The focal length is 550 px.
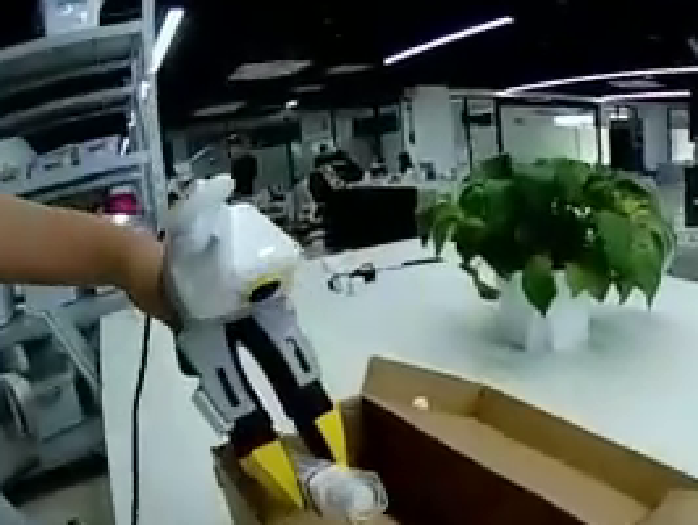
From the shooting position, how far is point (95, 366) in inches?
45.03

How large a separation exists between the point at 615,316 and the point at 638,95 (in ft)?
18.272

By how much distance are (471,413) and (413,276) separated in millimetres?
857

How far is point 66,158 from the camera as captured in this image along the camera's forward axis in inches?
122.88

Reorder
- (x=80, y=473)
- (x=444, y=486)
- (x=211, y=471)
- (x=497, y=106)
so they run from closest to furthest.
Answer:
(x=444, y=486)
(x=211, y=471)
(x=80, y=473)
(x=497, y=106)

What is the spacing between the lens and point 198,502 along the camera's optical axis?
1.709 feet

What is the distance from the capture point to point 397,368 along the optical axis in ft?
1.738

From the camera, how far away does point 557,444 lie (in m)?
0.473

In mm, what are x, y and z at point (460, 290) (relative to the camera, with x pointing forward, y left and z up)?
(1211, -246, -60)

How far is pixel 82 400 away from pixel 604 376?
2.218 meters

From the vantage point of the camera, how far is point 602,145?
18.855 feet

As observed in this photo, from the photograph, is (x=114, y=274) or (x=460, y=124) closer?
(x=114, y=274)

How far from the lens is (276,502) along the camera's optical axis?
465 millimetres

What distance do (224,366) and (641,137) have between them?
621.7 cm

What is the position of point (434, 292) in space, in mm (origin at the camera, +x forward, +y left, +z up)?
(1221, -189, -67)

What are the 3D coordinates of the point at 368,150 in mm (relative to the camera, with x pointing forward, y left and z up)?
(6365, -194, 1299)

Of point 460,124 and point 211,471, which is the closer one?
point 211,471

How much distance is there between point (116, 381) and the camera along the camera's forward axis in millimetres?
968

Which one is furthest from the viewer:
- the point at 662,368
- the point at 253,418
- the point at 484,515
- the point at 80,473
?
the point at 80,473

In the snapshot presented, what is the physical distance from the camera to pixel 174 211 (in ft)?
0.990

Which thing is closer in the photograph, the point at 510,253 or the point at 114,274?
the point at 114,274

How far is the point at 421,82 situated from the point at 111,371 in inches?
222.24

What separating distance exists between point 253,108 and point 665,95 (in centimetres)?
463.9
